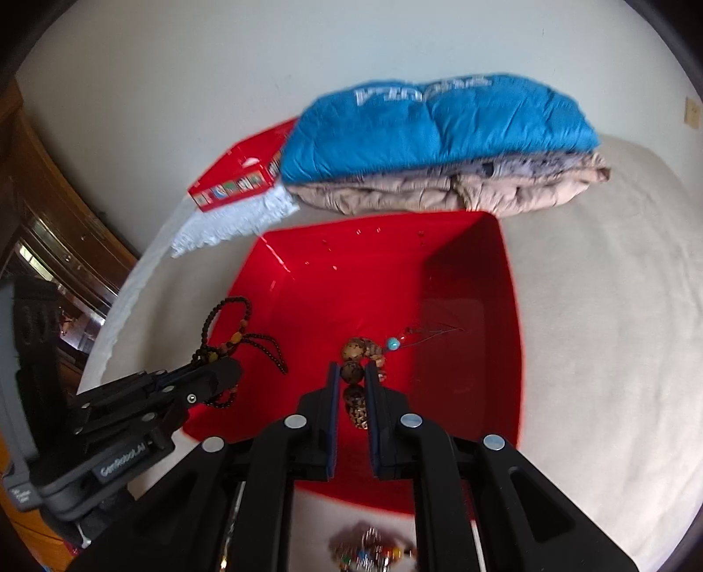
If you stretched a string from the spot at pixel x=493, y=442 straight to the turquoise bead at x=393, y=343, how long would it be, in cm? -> 17.4 cm
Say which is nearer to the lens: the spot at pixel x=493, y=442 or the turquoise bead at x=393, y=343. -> The spot at pixel x=493, y=442
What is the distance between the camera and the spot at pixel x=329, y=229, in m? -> 0.266 m
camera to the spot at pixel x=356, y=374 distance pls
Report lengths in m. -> 0.120 m
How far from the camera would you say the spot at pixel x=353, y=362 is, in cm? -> 12.4 cm
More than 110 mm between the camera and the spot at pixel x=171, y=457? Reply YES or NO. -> YES
